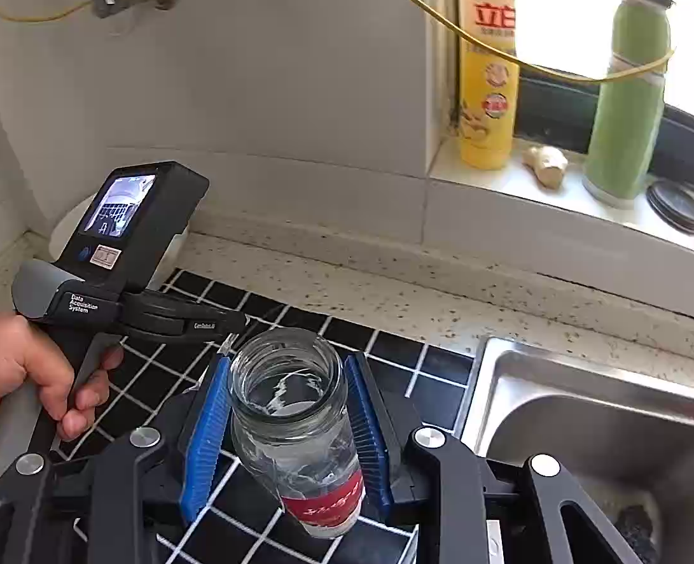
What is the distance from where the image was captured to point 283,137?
1.310ft

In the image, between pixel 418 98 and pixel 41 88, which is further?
pixel 41 88

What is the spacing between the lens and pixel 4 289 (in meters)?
0.478

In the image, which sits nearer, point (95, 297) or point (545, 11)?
point (95, 297)

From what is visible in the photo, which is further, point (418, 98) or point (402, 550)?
point (418, 98)

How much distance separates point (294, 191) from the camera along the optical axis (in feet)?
1.457

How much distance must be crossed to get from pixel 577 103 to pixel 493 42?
0.140 metres

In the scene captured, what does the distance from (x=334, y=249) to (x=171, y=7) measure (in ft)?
1.126

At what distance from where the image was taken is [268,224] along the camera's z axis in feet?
1.581

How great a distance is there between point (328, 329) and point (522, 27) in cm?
39.4

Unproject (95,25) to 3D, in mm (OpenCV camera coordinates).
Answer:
(-322, -346, 360)

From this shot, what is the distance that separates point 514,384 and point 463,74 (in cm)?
30.1

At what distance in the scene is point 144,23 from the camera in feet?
1.131

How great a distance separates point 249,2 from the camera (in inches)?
11.78

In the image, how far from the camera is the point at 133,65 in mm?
392

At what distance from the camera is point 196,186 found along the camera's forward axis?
21.2 centimetres

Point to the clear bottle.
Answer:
[298, 430]

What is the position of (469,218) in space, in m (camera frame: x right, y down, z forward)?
(0.125, -0.063, 0.381)
